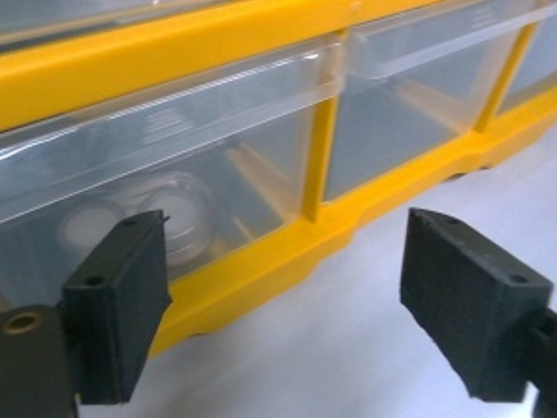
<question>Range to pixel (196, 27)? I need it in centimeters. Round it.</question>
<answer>9 cm</answer>
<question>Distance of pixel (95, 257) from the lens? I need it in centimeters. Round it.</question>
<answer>7 cm</answer>
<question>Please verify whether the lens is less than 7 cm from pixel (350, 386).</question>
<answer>No</answer>
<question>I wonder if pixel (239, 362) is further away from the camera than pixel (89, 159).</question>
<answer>Yes</answer>
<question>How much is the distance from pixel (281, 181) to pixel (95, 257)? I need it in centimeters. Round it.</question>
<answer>9 cm</answer>
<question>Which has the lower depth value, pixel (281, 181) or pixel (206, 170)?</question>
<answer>Pixel (206, 170)</answer>
